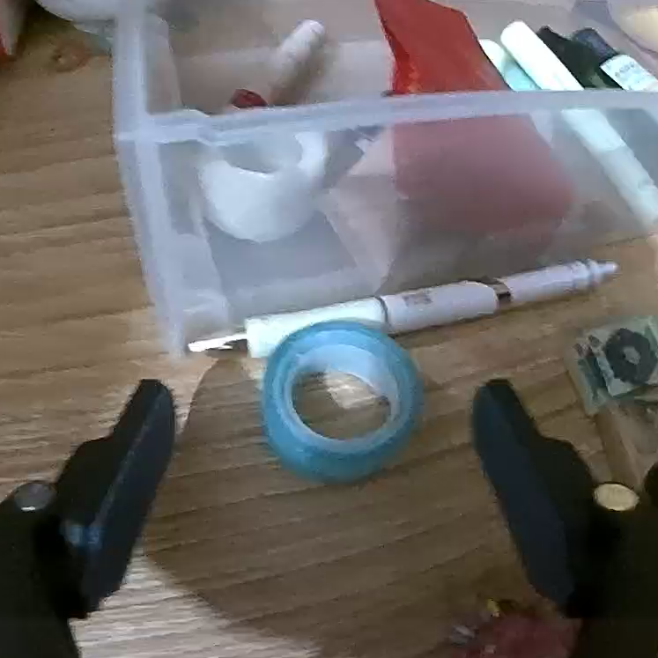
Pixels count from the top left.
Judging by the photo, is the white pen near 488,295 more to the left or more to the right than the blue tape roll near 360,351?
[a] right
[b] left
a
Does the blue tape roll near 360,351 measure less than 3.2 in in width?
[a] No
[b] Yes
b
